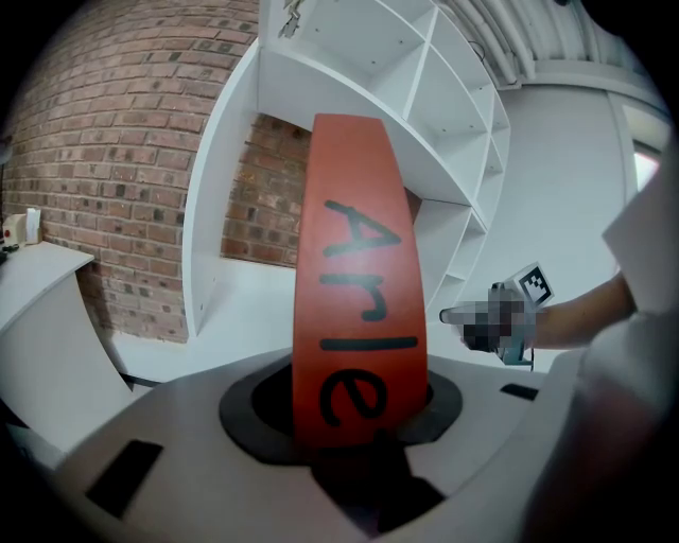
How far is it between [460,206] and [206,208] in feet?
2.414

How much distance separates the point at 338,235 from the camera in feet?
0.202

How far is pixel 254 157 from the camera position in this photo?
39.5 cm

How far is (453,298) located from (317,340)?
0.869 metres

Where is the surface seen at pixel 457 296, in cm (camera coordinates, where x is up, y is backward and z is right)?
(-12.8, -67.5, 58.9)

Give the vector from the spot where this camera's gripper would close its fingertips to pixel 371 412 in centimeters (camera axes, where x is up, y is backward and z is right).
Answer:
(-0.1, 6.1, 0.5)

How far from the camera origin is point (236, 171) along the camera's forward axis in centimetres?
39.2

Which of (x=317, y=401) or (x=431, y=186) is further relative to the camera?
(x=431, y=186)

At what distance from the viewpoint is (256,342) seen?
0.304 metres

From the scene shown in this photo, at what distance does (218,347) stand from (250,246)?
351 millimetres

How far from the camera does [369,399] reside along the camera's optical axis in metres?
0.050

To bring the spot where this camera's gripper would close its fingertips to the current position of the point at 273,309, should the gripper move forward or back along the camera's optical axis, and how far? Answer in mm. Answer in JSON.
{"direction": "forward", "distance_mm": 312}

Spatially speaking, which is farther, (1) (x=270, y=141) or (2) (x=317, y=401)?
(1) (x=270, y=141)

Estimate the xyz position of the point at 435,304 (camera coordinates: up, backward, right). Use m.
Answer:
(-0.179, -0.747, 0.507)

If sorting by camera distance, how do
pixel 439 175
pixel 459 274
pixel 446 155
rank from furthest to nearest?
pixel 459 274
pixel 446 155
pixel 439 175

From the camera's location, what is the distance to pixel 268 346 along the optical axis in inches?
12.14

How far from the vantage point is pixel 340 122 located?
0.081 metres

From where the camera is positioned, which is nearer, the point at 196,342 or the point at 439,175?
the point at 196,342

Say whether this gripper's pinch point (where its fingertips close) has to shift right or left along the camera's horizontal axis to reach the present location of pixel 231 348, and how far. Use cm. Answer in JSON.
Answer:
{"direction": "left", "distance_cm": 21.7}

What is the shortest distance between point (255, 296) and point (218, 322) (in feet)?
0.478

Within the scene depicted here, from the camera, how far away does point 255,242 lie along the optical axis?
50.8 cm

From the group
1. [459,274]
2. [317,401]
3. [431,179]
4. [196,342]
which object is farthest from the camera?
[459,274]

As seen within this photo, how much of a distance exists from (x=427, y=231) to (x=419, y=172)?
0.264 meters

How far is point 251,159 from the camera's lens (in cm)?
39.6

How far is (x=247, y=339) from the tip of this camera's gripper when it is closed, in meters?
0.291

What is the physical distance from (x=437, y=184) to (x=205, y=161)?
0.582 metres

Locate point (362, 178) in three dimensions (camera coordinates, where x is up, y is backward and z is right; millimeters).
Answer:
(43, -68, 11)
